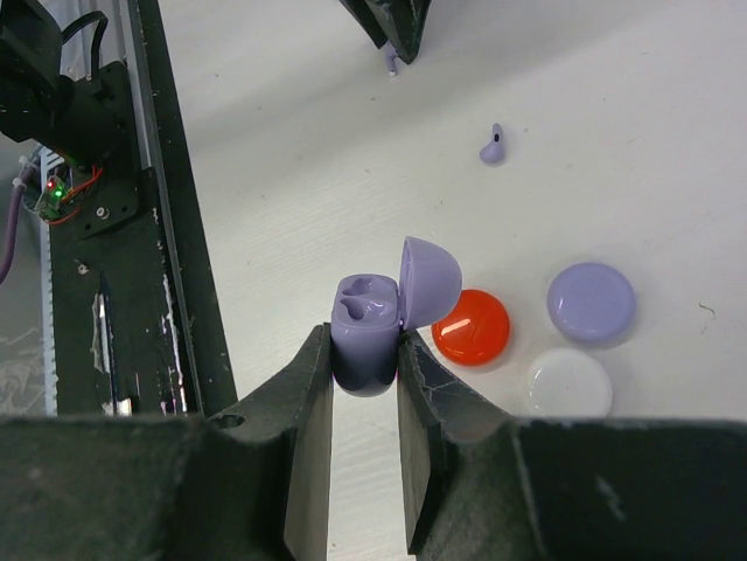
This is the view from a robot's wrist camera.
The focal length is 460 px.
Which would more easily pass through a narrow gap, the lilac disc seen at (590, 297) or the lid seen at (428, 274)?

the lid

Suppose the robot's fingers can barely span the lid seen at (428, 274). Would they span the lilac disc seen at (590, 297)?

no

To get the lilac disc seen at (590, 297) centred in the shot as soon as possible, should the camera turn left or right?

right

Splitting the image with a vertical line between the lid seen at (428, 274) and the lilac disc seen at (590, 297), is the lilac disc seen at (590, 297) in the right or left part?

right

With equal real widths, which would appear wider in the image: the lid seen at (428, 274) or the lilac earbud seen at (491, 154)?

the lid

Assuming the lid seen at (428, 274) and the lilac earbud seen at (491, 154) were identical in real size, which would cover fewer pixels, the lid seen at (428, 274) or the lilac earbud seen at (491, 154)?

the lilac earbud

